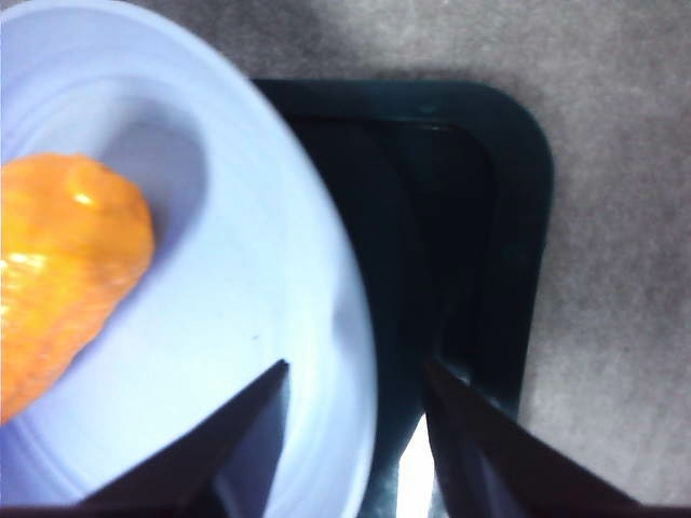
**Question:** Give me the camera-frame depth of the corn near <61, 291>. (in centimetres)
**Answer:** 13.4 cm

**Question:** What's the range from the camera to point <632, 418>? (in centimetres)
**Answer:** 12.2 cm

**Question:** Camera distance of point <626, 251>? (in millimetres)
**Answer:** 118 mm

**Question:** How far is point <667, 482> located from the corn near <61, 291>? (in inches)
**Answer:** 6.5 in

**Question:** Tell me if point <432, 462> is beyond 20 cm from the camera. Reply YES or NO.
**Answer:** NO

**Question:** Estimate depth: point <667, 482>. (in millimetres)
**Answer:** 121 mm

